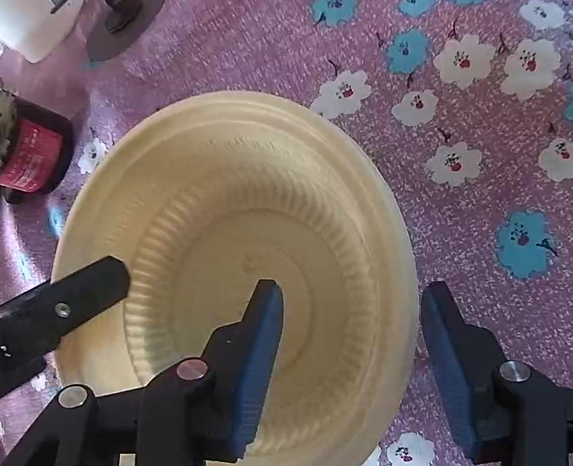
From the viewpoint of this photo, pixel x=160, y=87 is 21.9 cm away.
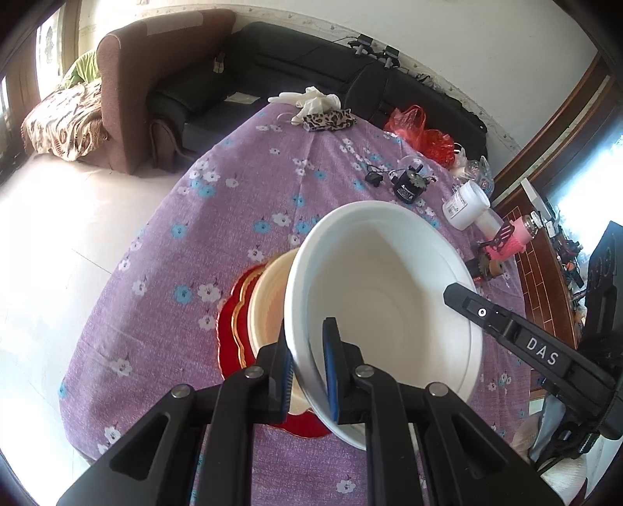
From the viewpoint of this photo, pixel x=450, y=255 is 15.9 cm away.
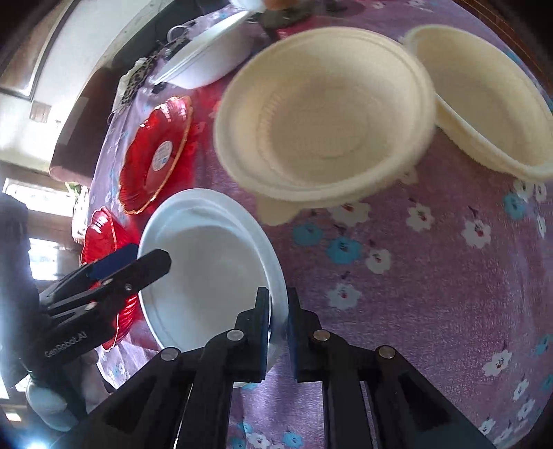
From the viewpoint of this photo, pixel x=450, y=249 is 9.8 cm away.
